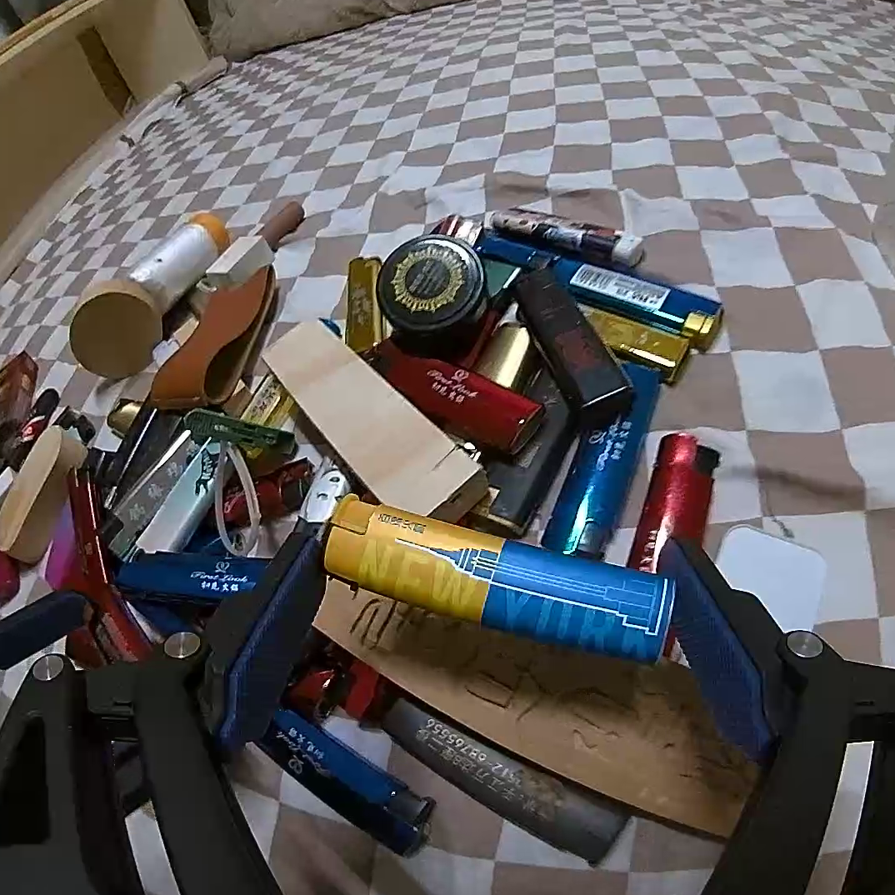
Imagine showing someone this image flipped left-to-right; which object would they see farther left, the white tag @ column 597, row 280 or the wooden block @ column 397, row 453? The white tag.
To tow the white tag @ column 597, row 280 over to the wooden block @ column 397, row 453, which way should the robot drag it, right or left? Left.
